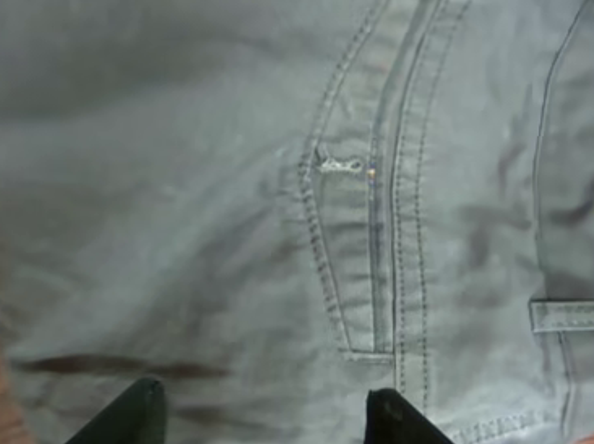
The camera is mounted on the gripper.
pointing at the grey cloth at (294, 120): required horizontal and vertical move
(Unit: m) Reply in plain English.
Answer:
Move 0.010 m to the right and 0.019 m up to align with the grey cloth.
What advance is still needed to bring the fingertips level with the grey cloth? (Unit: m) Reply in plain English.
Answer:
Something like 0.126 m.
